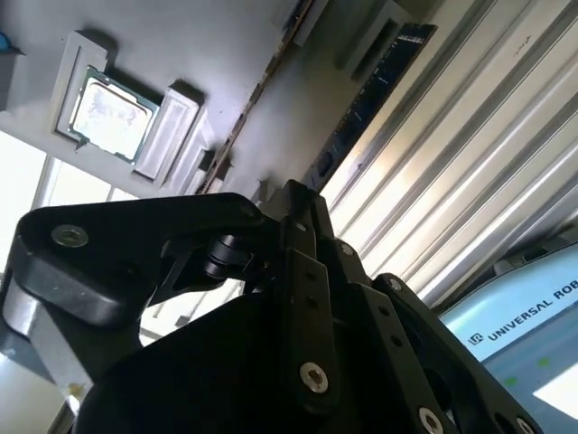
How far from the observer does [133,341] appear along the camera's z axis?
2.73 inches

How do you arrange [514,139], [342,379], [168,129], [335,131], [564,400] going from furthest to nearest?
[564,400] > [514,139] > [168,129] > [335,131] > [342,379]

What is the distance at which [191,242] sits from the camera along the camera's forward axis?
0.309 feet

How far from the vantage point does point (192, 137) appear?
19.4cm

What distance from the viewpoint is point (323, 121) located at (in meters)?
0.19

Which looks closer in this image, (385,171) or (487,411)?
(487,411)

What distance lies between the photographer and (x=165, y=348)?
0.215 ft

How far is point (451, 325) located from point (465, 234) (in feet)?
0.20

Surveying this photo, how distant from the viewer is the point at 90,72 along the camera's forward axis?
172 mm

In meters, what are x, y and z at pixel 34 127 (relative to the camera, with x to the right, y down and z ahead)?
(-0.139, -0.049, 0.193)

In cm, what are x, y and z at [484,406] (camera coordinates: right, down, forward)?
(4.3, 4.1, 7.7)

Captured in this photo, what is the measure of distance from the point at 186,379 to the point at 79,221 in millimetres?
42

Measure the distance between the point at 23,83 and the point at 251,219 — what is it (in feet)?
0.52

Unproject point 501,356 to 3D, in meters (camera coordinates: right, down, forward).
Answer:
(0.154, 0.101, 0.256)

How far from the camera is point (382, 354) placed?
7.5 cm

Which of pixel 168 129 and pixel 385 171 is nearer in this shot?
pixel 168 129

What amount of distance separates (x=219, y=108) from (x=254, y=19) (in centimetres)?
4.6

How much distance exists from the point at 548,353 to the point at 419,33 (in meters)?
0.25

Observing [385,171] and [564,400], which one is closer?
[385,171]

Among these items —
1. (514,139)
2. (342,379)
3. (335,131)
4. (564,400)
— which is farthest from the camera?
(564,400)

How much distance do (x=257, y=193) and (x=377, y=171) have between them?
73 millimetres

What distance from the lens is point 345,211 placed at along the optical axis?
23.0 centimetres

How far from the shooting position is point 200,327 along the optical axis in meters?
0.07
